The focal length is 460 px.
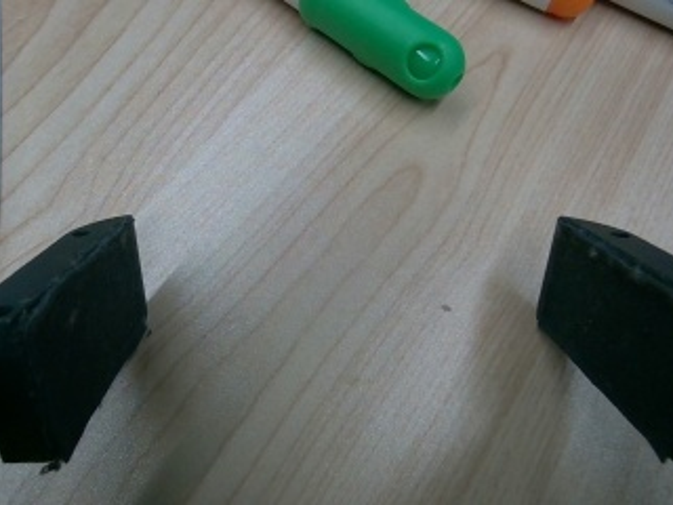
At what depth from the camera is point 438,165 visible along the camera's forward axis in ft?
0.378

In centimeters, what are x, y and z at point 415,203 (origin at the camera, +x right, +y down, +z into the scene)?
(1.9, -1.2, 11.1)

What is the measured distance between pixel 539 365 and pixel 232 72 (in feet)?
0.344

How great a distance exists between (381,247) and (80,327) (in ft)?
0.211

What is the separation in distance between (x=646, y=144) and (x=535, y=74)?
1.32 inches

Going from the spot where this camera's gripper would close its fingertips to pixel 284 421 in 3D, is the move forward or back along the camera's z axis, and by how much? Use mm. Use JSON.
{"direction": "back", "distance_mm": 23}

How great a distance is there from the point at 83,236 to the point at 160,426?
0.132ft

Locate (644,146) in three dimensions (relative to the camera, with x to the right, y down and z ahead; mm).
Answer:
(79, -27, 121)

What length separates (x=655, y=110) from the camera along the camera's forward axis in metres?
0.126

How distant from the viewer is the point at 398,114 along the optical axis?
121 millimetres

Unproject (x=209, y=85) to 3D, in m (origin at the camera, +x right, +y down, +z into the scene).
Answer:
(-0.035, -0.045, 0.121)

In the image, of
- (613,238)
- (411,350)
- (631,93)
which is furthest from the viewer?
(631,93)

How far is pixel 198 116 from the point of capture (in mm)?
117

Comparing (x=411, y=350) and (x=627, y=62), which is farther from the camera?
(x=627, y=62)

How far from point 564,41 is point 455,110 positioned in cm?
4.4

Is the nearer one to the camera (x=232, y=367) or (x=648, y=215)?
(x=232, y=367)

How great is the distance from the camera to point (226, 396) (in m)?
0.090

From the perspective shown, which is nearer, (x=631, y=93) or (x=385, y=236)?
(x=385, y=236)

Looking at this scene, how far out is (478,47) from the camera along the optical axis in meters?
0.132

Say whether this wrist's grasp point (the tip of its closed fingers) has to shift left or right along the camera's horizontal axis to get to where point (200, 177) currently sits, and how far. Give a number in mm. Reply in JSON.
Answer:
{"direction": "left", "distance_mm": 36}

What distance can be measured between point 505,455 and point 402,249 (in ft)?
0.152

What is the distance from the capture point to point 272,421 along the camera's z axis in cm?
8.9

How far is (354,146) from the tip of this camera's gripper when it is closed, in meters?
0.029

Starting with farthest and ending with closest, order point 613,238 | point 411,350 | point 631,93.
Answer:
point 631,93 → point 411,350 → point 613,238

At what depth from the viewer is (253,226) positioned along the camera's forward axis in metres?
0.106

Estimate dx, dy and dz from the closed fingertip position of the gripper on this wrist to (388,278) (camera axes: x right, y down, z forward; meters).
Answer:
(0.008, 0.004, -0.010)

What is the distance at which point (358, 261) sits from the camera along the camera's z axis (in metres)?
0.104
